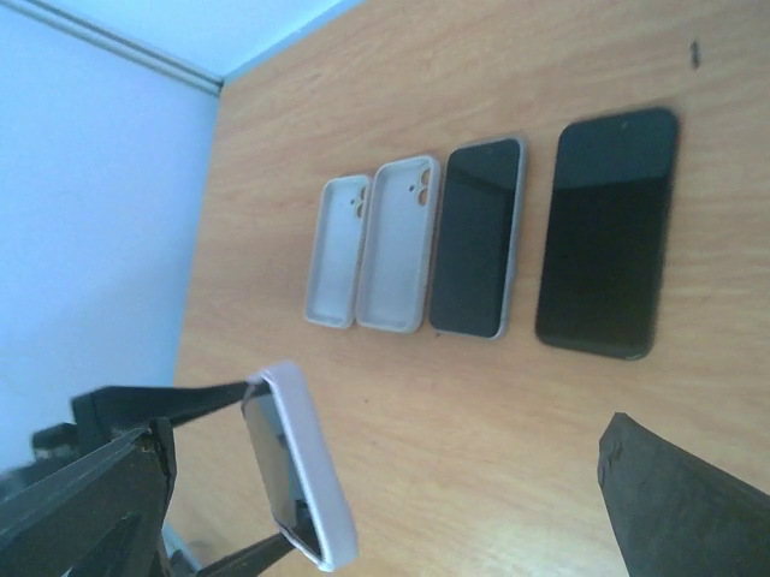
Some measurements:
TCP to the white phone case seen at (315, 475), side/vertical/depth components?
Left by 2.6 centimetres, then down by 6.8 centimetres, then forward by 5.6 centimetres
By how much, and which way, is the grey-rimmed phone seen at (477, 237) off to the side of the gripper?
Right by 6.8 centimetres
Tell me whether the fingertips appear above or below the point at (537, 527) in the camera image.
Above
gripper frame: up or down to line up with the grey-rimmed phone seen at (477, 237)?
Down
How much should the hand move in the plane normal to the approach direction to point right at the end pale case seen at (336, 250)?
Left by 5.1 centimetres, then down by 10.8 centimetres
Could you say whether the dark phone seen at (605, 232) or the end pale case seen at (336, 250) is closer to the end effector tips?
The dark phone
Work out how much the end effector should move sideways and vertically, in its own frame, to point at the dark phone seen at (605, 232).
Right by 13.2 centimetres, then down by 2.3 centimetres
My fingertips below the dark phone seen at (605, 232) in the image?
Yes
